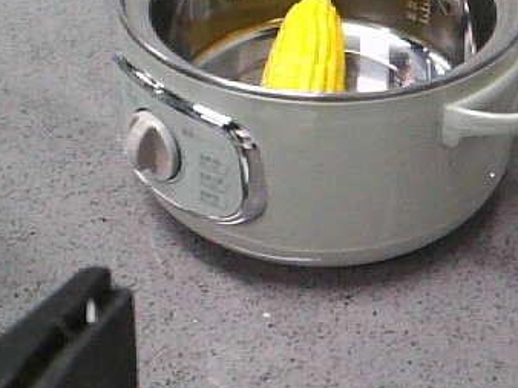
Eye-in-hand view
If the wrist camera were rolled a full turn about its viewing axis before the shot, which side of the corn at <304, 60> would the round knob appear on, left or right?
Left.
Which side edge of the image does the corn manage to be nearer to than the round knob, left or right?
Right.
If the robot shifts sideways to the camera's left, does it go away from or toward the pot at <365, 172>?
Away from.
